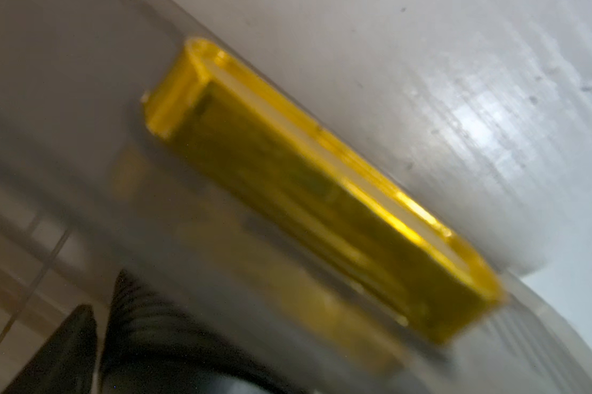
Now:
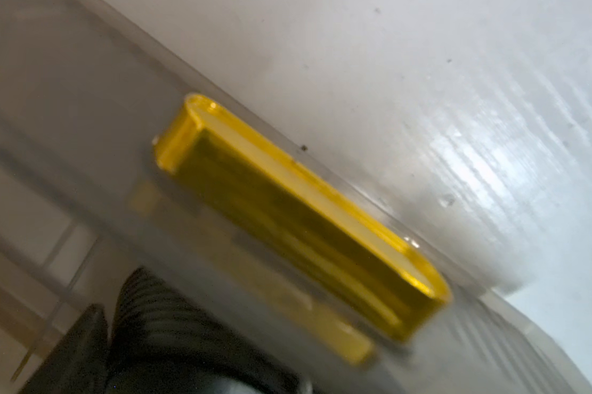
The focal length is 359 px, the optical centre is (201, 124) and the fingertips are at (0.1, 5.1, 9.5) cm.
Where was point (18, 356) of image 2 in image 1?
[1, 323]
